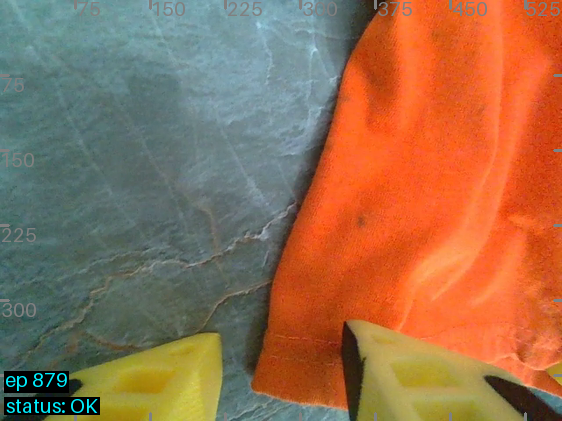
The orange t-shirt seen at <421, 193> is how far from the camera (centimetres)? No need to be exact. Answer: The orange t-shirt seen at <421, 193> sits about 9 centimeters away.
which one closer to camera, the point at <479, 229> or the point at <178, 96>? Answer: It looks like the point at <178, 96> is nearer.
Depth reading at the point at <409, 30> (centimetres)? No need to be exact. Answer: Looks like 8 centimeters.
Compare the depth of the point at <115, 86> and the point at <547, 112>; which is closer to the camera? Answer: The point at <115, 86>, by the look of it.
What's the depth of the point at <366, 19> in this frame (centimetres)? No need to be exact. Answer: The depth is 9 centimeters.
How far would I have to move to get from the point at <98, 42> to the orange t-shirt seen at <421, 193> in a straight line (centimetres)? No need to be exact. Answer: Looks like 8 centimeters.
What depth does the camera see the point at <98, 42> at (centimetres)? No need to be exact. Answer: I'd say 6 centimeters.
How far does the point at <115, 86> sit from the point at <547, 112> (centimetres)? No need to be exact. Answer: I'd say 13 centimeters.
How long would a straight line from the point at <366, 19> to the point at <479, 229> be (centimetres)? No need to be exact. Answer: Roughly 7 centimeters.
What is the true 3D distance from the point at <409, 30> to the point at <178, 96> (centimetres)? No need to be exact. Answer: ~6 centimeters
